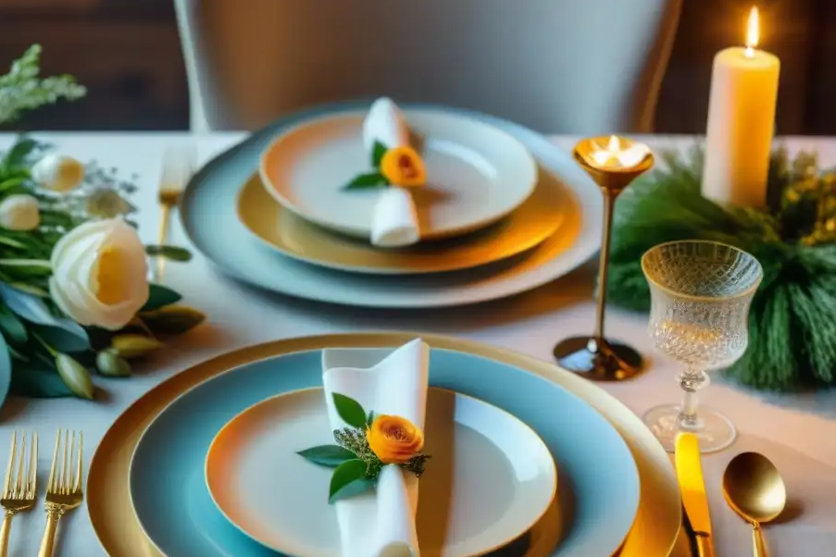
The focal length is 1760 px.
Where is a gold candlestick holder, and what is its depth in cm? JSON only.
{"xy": [611, 181], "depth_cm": 110.3}
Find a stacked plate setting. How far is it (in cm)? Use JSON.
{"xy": [480, 509], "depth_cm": 99.8}
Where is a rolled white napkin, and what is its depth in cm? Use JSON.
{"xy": [396, 487], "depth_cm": 97.2}
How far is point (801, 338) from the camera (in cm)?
113.6
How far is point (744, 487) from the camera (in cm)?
103.8
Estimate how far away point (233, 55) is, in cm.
165.2
